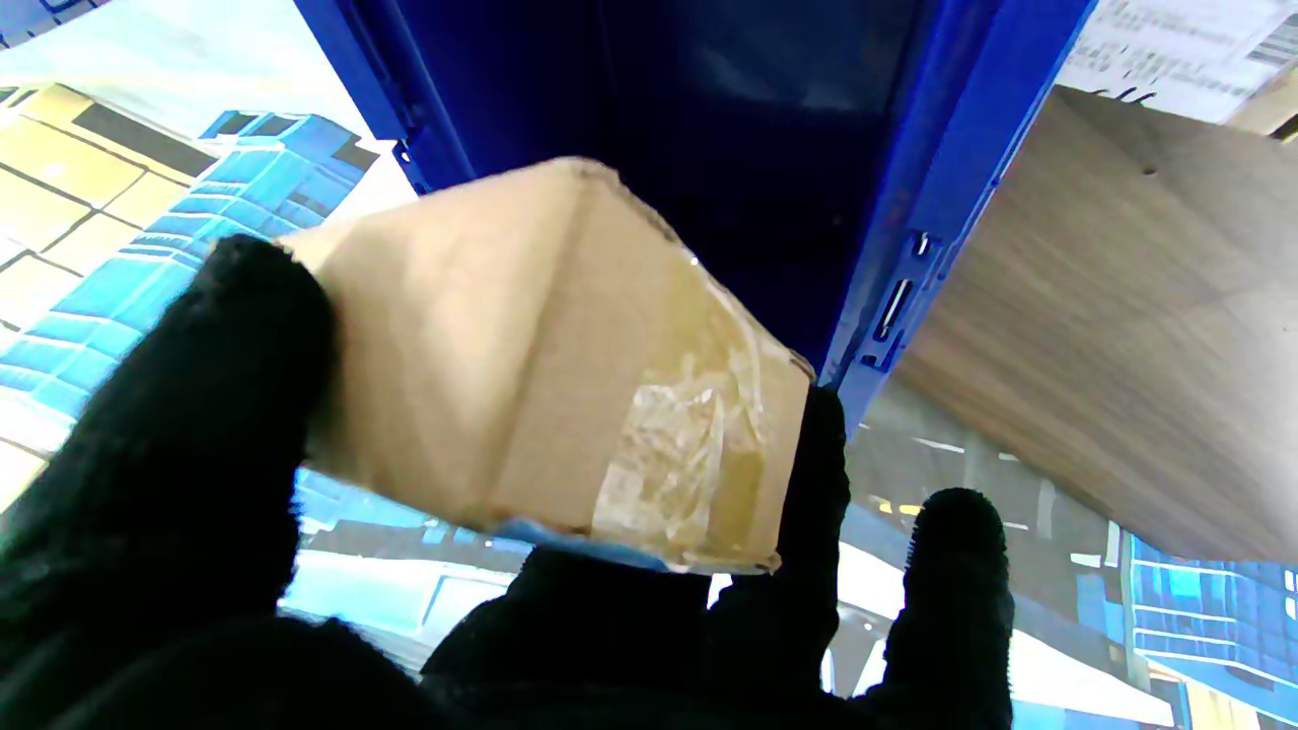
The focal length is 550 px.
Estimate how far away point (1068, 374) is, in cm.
37.8
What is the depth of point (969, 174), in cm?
13.3
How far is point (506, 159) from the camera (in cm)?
24.4
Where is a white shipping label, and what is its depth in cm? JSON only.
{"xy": [1178, 57], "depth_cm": 18.6}
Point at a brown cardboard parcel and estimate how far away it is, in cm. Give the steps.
Pixel: (570, 393)
Endpoints: (506, 519), (576, 160)
Apparent size = √((576 − 506)² + (519 − 160)²) = 366 px
Real size ≈ 4.1 cm
Depth = focal length × real size / apparent size = 550 × 4.1 / 366 = 6.2 cm
